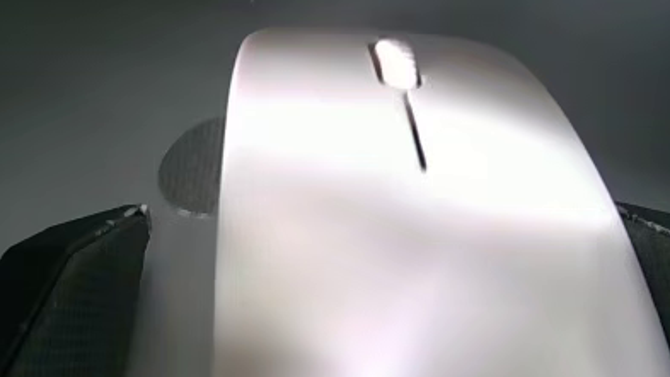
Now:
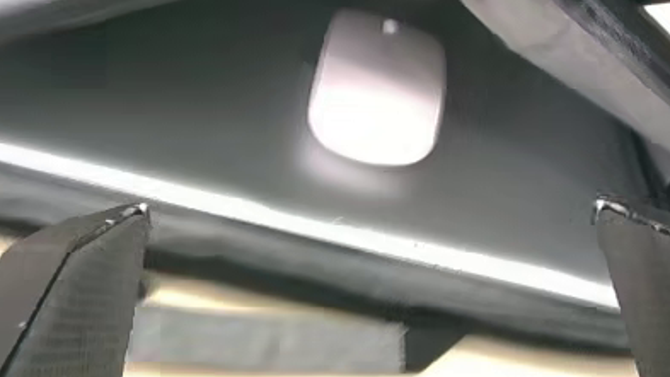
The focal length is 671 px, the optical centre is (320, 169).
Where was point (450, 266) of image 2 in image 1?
out of view
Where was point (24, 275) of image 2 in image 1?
on the gripper
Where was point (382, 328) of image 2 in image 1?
out of view
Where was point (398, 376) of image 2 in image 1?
out of view
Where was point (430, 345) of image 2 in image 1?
out of view
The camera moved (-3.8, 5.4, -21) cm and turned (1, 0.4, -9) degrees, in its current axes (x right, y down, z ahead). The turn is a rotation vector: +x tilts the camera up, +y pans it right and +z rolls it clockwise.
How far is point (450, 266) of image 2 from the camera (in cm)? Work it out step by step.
In image 1: out of view, so can't triangulate
Estimated depth ≈ 25.5 cm
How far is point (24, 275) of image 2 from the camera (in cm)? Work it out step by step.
In image 1: it moves with the camera, so can't triangulate
Estimated depth ≈ 7.4 cm
